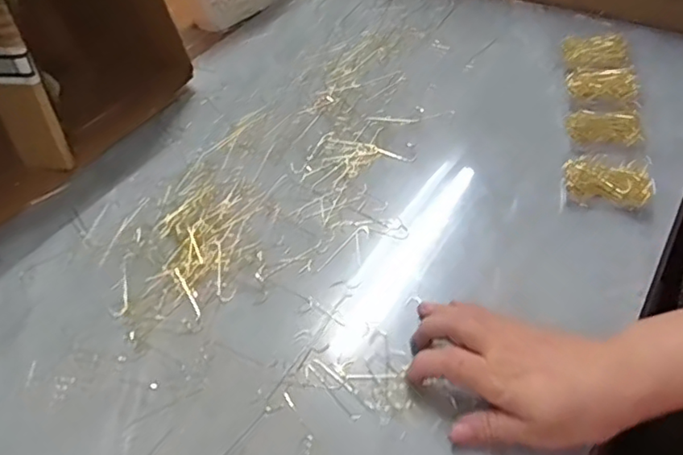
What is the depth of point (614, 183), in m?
0.50
